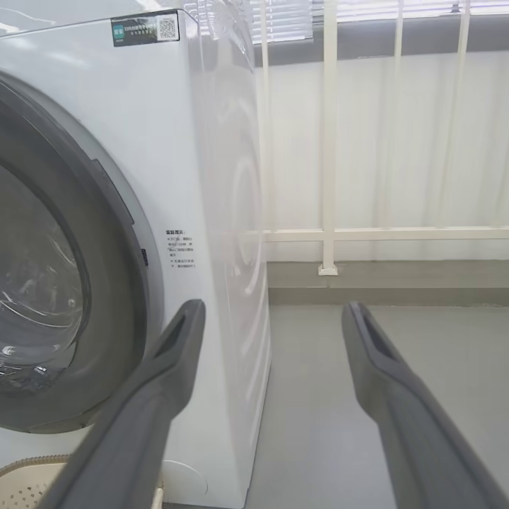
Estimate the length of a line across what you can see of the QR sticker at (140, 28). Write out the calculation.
Actual span ≈ 6.4 cm
Edge pixels: (112, 32), (178, 25)
Span in the image = √((178 - 112)² + (32 - 25)²) = 66 px
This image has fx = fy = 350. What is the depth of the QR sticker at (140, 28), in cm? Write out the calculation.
Depth = focal length · actual span / span in the image = 350 · 6.4 / 66 = 33.9 cm
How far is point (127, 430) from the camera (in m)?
0.065
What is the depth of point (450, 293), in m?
1.177
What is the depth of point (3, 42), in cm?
33.9
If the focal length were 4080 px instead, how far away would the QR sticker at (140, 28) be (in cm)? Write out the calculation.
Depth = focal length · actual span / span in the image = 4080 · 6.4 / 66 = 395.6 cm
